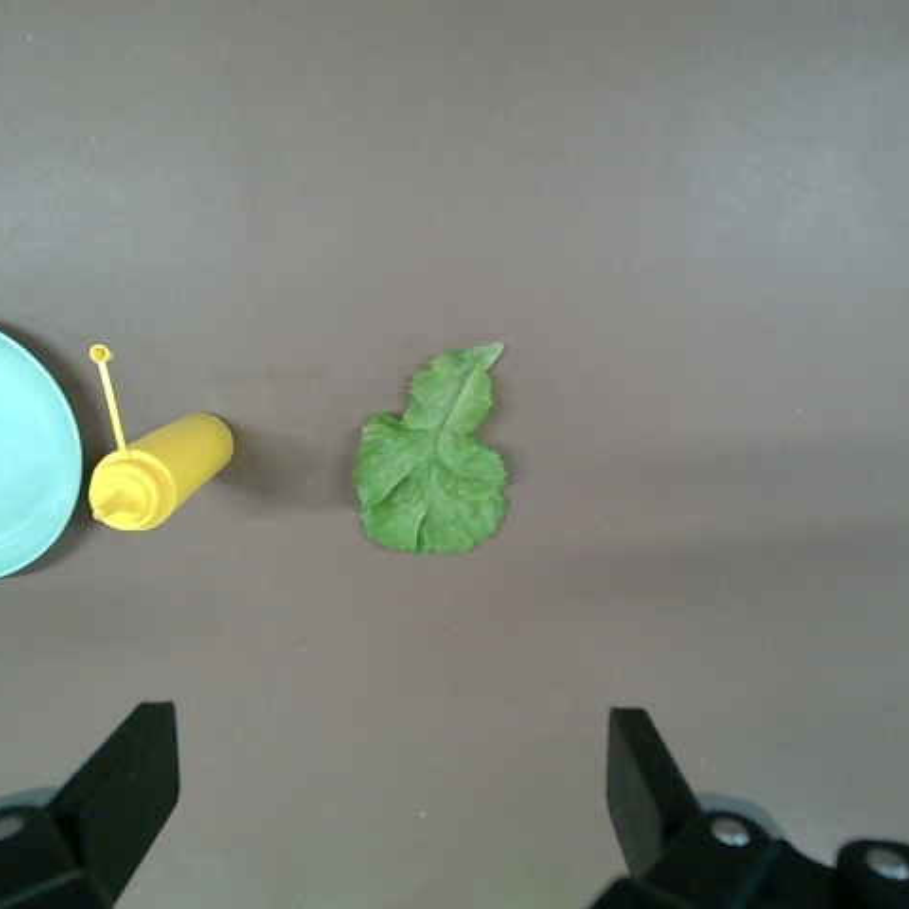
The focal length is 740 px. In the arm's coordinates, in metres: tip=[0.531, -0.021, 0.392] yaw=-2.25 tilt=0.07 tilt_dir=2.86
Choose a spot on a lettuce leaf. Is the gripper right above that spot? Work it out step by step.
Lettuce leaf: pixel (434, 461)
Where the gripper would land: (414, 448)
Error right in the image ≈ 0.014 m
Error up in the image ≈ -0.009 m
Image right, in the arm's axes = (cos(yaw), sin(yaw)) = (cos(-2.25), sin(-2.25)) = (-0.628, -0.778)
Image up, in the arm's axes = (-sin(yaw), cos(yaw)) = (0.778, -0.628)
Move = error right * image right + error up * image up = 0.014 * (-0.628, -0.778) + (-0.009) * (0.778, -0.628) = (-0.016, -0.005) m
New position = tip + move = (0.531, -0.021) + (-0.016, -0.005) = (0.515, -0.026) m
Length of the move = sqrt((-0.016)^2 + (-0.005)^2) = 0.017 m
Lined up (within 0.02 m)? 0.017 < 0.02, so yes
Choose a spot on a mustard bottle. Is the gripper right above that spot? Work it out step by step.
Mustard bottle: pixel (161, 472)
Where the gripper would land: (414, 448)
Error right in the image ≈ -0.141 m
Error up in the image ≈ 0.009 m, ignoring height (the point only appears below the landing spot because of the viewpoint)
Image right, in the arm's axes = (cos(yaw), sin(yaw)) = (cos(-2.25), sin(-2.25)) = (-0.628, -0.778)
Image up, in the arm's axes = (-sin(yaw), cos(yaw)) = (0.778, -0.628)
Move = error right * image right + error up * image up = -0.141 * (-0.628, -0.778) + 0.009 * (0.778, -0.628) = (0.096, 0.104) m
New position = tip + move = (0.531, -0.021) + (0.096, 0.104) = (0.627, 0.083) m
Length of the move = sqrt(0.096^2 + 0.104^2) = 0.142 m
Lined up (within 0.02 m)? 0.142 >= 0.02, so no
